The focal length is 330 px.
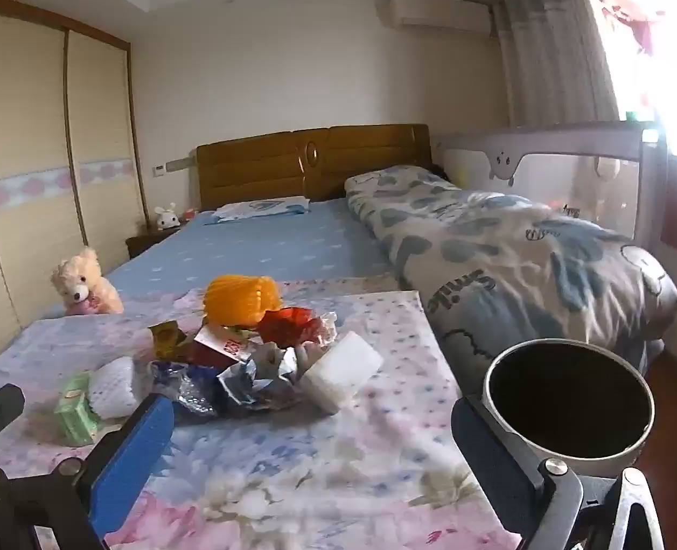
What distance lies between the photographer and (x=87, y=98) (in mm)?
1596

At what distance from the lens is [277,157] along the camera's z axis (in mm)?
2338

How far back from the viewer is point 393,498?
0.198m

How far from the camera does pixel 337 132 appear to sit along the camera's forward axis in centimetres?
230.5

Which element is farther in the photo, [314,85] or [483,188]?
[314,85]

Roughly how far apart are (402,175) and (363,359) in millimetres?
1969

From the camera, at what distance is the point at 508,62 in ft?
6.441

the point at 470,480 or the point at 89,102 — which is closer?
the point at 470,480

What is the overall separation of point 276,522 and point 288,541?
1.9cm

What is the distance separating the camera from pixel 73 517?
3.7 cm

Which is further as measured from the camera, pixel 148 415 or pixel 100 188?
pixel 100 188

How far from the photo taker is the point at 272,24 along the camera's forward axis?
2049 mm

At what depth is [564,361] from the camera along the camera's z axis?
334 mm

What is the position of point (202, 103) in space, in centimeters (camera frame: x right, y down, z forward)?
(-103.9, -138.7, 222.9)

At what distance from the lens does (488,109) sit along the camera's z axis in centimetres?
227.0

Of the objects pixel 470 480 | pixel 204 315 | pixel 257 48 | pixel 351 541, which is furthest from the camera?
pixel 257 48

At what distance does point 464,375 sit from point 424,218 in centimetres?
74.5

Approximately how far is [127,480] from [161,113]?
292.1 centimetres

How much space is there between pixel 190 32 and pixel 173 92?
0.578 meters

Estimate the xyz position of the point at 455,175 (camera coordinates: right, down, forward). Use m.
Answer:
(0.772, -0.653, 2.015)

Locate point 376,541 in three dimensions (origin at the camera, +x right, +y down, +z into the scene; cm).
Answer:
(3.0, 17.3, 16.5)

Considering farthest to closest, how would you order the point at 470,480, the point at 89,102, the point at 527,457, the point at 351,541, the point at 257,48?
the point at 257,48, the point at 89,102, the point at 470,480, the point at 351,541, the point at 527,457

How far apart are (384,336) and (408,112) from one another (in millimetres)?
2350
